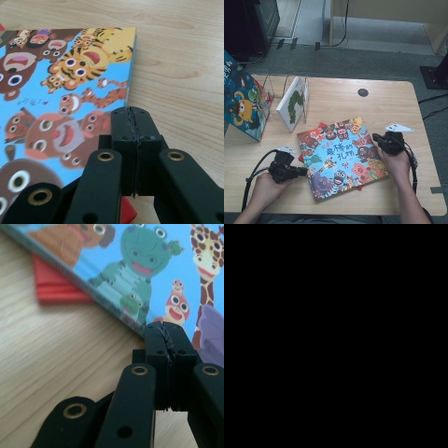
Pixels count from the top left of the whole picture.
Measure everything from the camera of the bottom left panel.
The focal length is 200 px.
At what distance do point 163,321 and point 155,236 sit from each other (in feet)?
0.17

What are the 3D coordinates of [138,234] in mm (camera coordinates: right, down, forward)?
(14, -55, 108)

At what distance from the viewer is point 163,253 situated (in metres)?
0.11

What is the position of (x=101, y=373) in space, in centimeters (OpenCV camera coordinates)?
(-0.5, 2.0, 11.3)

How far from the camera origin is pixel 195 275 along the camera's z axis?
0.12m

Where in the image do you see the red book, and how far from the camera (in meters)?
(53,287), 0.106 meters

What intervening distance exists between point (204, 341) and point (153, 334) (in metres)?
0.04

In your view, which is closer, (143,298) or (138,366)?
(138,366)

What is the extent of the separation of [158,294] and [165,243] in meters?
0.03

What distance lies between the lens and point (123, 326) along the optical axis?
0.402 feet

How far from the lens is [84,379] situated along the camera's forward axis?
0.11m

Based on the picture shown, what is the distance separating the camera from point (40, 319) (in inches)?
4.35

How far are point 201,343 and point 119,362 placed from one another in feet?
0.16

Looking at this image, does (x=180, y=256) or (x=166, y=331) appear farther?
(x=180, y=256)

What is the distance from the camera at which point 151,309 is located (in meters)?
0.10

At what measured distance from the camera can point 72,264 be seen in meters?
0.11

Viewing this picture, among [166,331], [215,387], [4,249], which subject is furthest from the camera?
[4,249]

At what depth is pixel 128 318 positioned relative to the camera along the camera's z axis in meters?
0.11
